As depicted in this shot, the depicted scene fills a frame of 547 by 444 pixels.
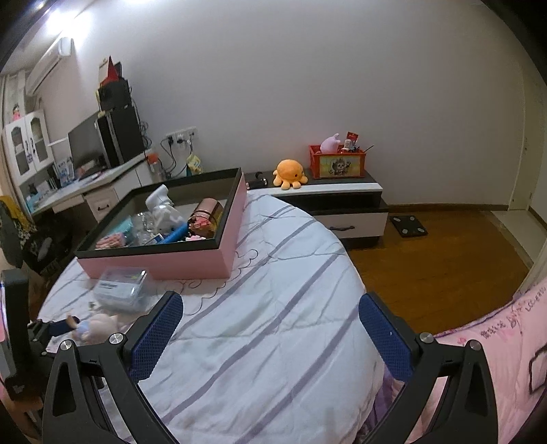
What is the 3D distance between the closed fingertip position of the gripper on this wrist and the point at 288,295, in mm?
92

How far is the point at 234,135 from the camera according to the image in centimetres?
125.8

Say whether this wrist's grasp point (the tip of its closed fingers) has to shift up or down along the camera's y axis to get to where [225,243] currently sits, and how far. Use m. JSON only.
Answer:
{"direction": "up", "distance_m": 0.026}

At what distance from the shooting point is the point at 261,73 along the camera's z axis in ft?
3.31

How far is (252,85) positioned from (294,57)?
12.72 inches

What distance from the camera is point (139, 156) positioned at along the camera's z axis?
113.9 cm

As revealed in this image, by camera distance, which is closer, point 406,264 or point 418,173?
point 406,264

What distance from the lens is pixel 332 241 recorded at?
0.28 m

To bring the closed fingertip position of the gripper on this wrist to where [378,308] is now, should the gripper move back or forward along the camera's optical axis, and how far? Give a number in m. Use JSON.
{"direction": "back", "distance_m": 0.043}

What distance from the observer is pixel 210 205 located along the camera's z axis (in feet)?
1.03

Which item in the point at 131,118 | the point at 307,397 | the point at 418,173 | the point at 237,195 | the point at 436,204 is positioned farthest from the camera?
the point at 436,204

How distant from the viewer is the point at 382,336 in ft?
0.25

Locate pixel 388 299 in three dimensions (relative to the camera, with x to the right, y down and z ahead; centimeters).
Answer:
(61.5, 33.7, 92.7)

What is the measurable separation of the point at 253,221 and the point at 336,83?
1.22 meters

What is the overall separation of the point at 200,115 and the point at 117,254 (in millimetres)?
1257

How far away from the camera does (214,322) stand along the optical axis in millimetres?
198

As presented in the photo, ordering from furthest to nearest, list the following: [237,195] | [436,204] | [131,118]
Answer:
[436,204] > [131,118] > [237,195]

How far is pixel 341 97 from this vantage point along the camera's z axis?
1.07 metres

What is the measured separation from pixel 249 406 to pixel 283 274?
0.15 m

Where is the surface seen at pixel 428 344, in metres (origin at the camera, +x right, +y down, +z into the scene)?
(0.062, 0.043, 0.056)

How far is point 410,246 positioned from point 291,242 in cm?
130.1

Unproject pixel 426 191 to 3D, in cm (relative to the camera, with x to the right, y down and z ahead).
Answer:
(133.4, -36.5, 139.5)

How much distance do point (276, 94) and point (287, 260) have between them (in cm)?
121.7

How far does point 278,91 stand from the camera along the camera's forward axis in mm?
1077

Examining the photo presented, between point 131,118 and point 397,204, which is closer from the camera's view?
point 131,118

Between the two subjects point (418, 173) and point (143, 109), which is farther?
point (418, 173)

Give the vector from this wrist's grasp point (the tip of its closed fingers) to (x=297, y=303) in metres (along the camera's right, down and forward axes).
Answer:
(0.028, 0.034, 0.076)
